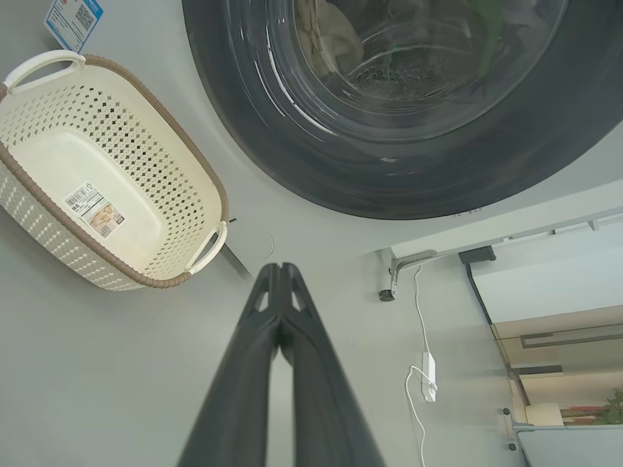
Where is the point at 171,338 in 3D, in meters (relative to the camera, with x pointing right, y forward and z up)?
(-0.233, 0.509, -0.176)

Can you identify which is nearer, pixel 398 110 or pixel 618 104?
pixel 618 104

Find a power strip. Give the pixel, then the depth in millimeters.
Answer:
(429, 376), 1536 millimeters

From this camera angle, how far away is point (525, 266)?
3274 millimetres

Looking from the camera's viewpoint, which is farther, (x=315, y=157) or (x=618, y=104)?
(x=315, y=157)

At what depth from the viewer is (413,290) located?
173.8 centimetres

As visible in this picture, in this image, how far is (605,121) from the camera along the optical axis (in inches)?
12.53

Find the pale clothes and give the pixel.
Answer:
(330, 39)

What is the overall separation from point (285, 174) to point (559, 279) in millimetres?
3785

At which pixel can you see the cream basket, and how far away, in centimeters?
[25,130], 37.4 centimeters

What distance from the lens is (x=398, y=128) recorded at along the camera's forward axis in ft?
1.42

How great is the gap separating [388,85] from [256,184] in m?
0.25

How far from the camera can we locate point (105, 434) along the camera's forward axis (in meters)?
0.39

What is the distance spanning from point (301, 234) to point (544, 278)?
11.844 feet

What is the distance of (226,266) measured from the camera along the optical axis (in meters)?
0.66

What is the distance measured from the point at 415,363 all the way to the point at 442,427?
336mm

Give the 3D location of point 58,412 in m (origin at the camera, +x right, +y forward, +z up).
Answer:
(-0.307, 0.350, -0.220)

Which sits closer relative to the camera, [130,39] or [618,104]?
[618,104]

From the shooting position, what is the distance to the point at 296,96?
1.395 ft

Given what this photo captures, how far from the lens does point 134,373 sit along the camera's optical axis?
0.44 m
